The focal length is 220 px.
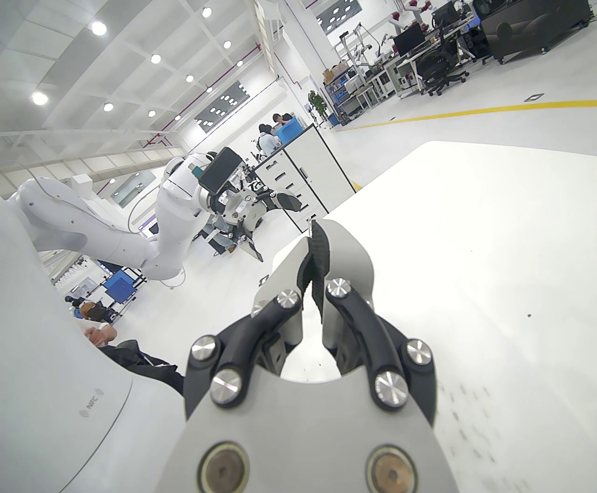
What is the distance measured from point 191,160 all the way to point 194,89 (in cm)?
748.4

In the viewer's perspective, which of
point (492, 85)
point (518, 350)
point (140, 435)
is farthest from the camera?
point (492, 85)

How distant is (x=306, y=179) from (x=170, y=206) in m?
2.163

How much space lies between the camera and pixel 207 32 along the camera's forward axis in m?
4.463

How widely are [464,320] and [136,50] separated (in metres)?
5.700

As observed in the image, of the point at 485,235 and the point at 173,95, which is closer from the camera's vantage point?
the point at 485,235

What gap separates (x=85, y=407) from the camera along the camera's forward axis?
9.80 inches

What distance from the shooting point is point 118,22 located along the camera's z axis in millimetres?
2740

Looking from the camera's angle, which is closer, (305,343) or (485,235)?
(485,235)

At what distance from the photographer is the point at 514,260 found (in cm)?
24.8

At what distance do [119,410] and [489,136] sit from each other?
2742mm

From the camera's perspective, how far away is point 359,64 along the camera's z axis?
228.08 inches

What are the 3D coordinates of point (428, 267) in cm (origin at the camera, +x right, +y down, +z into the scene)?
(17.9, 4.3, 32.0)

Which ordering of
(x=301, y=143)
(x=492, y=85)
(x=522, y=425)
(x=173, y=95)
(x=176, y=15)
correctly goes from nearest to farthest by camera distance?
(x=522, y=425), (x=301, y=143), (x=492, y=85), (x=176, y=15), (x=173, y=95)

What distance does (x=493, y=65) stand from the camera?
3.320 m

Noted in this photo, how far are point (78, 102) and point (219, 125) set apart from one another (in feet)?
10.517

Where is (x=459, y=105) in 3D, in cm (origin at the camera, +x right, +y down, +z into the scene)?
(208.5, -177.7, 291.5)

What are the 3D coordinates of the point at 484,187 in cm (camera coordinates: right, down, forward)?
(30.3, -8.3, 36.8)

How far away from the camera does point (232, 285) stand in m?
3.017

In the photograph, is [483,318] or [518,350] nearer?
[518,350]

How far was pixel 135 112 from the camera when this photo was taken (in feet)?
16.949

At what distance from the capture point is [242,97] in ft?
20.780

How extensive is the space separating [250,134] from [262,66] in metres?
1.959
